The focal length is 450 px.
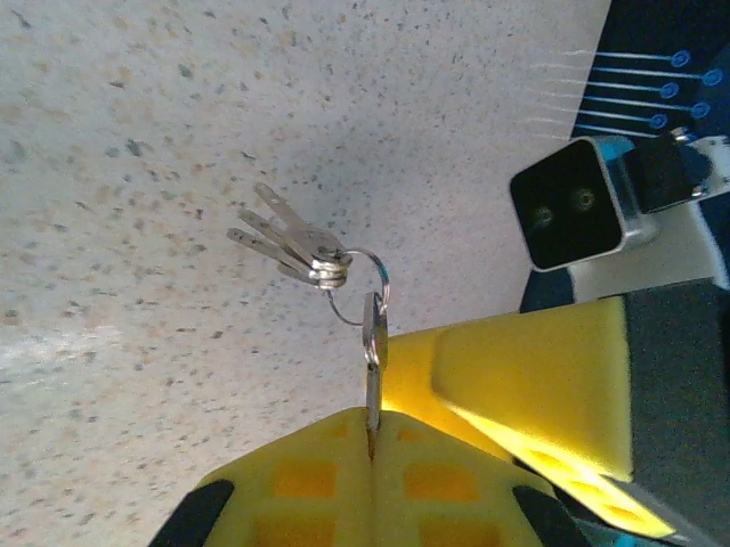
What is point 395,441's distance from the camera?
76mm

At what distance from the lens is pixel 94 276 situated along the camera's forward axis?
0.12 metres

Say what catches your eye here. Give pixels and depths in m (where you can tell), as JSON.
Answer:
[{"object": "speckled table", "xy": [137, 137], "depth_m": 0.119}, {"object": "thin key ring", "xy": [362, 283]}]

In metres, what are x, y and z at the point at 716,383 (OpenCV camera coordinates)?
(0.072, 0.023, 0.090)

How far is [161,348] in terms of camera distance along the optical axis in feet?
0.48

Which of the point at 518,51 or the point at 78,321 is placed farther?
the point at 518,51

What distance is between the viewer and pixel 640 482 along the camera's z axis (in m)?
0.07

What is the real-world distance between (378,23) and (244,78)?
77 millimetres

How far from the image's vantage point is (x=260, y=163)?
15.7 cm

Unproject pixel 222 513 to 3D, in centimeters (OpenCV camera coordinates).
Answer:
(-1.8, 3.1, 5.7)

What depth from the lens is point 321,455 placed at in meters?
0.07

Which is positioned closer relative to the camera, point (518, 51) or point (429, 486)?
point (429, 486)

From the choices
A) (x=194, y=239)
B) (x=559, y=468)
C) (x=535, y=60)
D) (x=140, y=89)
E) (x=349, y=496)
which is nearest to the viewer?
(x=349, y=496)

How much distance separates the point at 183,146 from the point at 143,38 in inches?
1.16

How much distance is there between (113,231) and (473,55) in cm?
23.7

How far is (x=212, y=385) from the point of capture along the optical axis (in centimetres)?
17.2

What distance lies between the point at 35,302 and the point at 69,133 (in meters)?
0.04

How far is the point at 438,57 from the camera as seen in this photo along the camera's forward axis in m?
0.24
